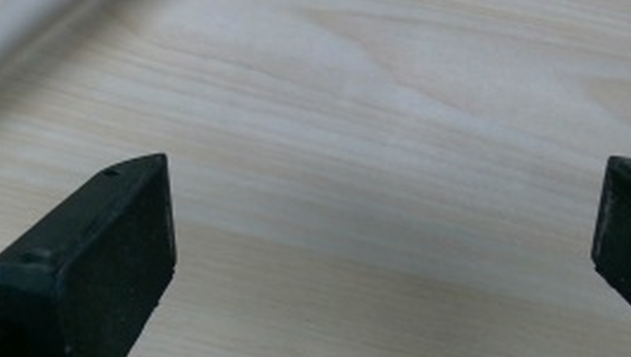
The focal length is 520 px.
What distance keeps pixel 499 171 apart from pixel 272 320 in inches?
2.91

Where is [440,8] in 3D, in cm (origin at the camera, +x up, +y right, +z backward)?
(5.2, 3.8, -15.2)

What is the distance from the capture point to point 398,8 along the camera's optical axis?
15.3 centimetres

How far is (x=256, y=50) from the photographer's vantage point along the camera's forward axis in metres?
0.15

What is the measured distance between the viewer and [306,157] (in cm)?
14.5

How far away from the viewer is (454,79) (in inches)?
5.82

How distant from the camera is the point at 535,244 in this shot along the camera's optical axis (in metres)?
0.14

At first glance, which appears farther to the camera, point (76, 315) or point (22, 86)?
point (22, 86)

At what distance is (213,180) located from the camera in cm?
14.5

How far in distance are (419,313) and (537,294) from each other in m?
0.03

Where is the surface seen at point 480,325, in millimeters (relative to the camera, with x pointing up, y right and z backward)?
(-38, 43, -134)

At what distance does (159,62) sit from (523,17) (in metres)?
0.11

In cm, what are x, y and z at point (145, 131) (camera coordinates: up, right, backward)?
(1.4, -4.9, -14.9)

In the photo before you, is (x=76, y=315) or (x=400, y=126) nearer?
(x=76, y=315)

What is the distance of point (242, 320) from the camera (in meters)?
0.14

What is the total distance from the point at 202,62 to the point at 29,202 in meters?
0.06

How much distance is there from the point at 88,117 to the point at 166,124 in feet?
0.08

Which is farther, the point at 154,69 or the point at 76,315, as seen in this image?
the point at 154,69

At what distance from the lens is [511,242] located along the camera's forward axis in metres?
0.14

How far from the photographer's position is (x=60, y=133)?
0.15 m
